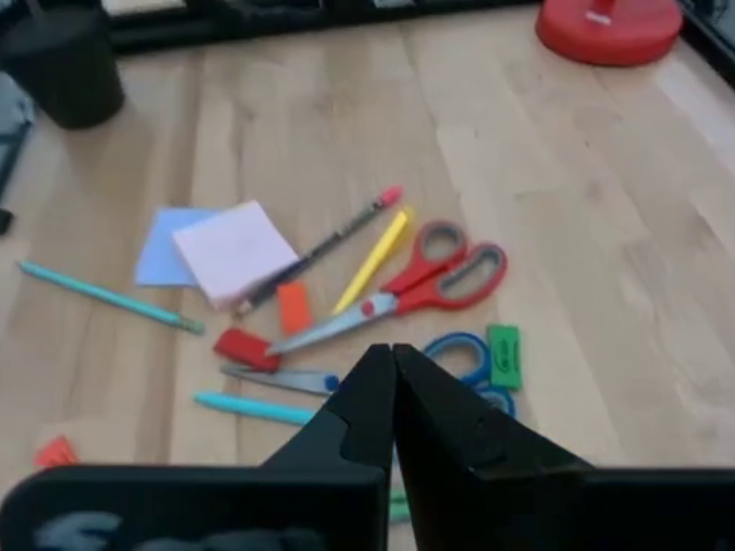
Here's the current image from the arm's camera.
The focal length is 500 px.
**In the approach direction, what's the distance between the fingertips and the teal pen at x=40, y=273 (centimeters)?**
28.4 centimeters

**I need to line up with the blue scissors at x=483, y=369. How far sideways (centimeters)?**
right by 8.2 centimeters

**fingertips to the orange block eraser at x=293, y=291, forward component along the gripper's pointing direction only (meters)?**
0.253 meters

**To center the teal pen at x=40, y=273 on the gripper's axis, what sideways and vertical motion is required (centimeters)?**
left by 25.8 centimeters, down by 8.3 centimeters

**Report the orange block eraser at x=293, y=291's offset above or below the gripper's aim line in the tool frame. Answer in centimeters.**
down by 8.6 centimeters

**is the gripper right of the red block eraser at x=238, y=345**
yes

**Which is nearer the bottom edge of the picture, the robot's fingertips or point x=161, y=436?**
point x=161, y=436

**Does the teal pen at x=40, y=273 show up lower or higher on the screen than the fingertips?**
higher

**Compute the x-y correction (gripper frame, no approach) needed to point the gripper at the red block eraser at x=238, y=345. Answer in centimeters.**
left by 8.4 centimeters, down by 11.1 centimeters

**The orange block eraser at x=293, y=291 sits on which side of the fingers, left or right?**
left

